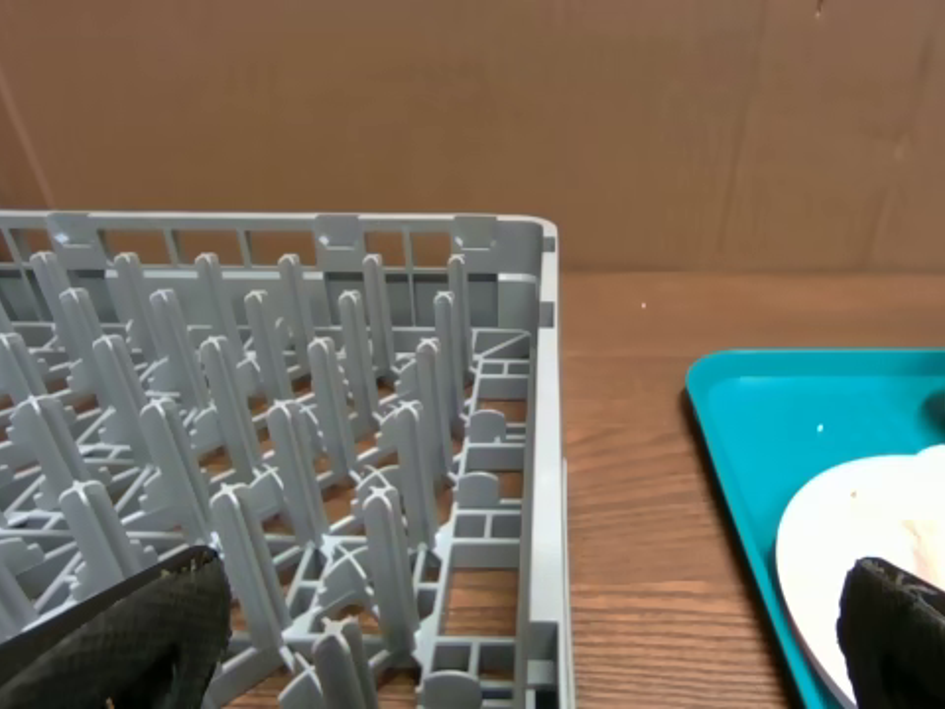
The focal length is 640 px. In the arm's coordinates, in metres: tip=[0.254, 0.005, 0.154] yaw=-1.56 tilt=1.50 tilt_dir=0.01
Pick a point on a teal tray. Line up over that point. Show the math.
Teal tray: pixel (743, 473)
Going straight down, the gripper lands: below the picture
Error right in the picture: about 0.119 m
Error up in the picture: about 0.213 m
Picture right, in the arm's axes = (cos(yaw), sin(yaw)) = (cos(-1.56), sin(-1.56)) = (0.011, -1.000)
Picture up, in the arm's axes = (-sin(yaw), cos(yaw)) = (1.000, 0.011)
Move = error right * picture right + error up * picture up = 0.119 * (0.011, -1.000) + 0.213 * (1.000, 0.011) = (0.214, -0.117) m
Goal = tip + move = (0.254, 0.005) + (0.214, -0.117) = (0.468, -0.112) m
Length of the move = sqrt(0.214^2 + (-0.117)^2) = 0.244 m
Already lined up (within 0.02 m)? 0.244 >= 0.02, so no
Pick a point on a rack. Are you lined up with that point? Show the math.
Rack: pixel (300, 434)
Going straight down, the gripper lands: below the picture
Error right in the picture: about -0.098 m
Error up in the picture: about 0.152 m
Picture right, in the arm's axes = (cos(yaw), sin(yaw)) = (cos(-1.56), sin(-1.56)) = (0.011, -1.000)
Picture up, in the arm's axes = (-sin(yaw), cos(yaw)) = (1.000, 0.011)
Move = error right * picture right + error up * picture up = -0.098 * (0.011, -1.000) + 0.152 * (1.000, 0.011) = (0.151, 0.100) m
Goal = tip + move = (0.254, 0.005) + (0.151, 0.100) = (0.405, 0.105) m
Length of the move = sqrt(0.151^2 + 0.100^2) = 0.181 m
Lined up (within 0.02 m)? 0.181 >= 0.02, so no
